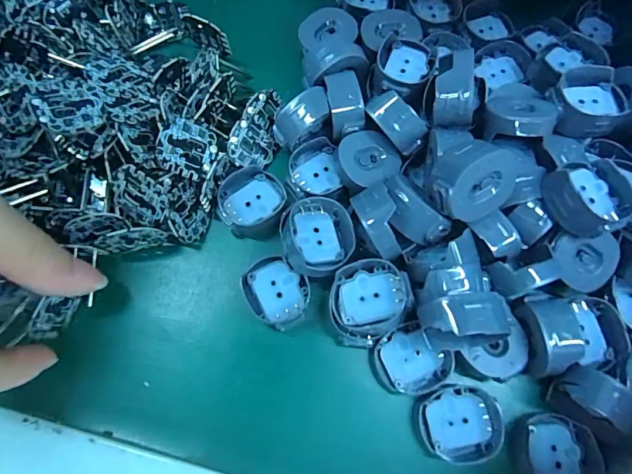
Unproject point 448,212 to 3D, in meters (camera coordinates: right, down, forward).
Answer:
(0.047, -0.009, 0.144)

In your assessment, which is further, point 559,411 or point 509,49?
point 509,49

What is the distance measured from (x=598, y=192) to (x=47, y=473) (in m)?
0.224

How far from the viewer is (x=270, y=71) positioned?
0.201 metres

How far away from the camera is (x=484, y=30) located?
20.2 centimetres

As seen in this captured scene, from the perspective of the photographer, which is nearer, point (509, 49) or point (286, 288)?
point (286, 288)

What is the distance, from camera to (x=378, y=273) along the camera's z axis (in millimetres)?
151

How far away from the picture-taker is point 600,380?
0.139m

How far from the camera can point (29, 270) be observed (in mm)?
125

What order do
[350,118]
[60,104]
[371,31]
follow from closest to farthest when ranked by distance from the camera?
[60,104] → [350,118] → [371,31]

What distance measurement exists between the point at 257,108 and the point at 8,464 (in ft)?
0.537

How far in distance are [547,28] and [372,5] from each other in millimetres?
87

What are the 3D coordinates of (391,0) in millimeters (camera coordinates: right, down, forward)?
(38, -119, 205)

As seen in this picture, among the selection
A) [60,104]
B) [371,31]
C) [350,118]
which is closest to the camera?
[60,104]

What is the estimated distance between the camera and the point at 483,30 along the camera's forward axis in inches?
7.96

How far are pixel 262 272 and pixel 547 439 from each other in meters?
0.121

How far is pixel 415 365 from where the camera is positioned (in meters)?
0.152

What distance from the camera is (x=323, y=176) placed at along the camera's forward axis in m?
0.175

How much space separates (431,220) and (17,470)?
0.567 feet

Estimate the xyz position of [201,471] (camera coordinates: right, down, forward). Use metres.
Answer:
(-0.042, 0.086, 0.148)

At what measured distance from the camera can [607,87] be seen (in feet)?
0.531

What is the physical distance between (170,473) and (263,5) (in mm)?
218
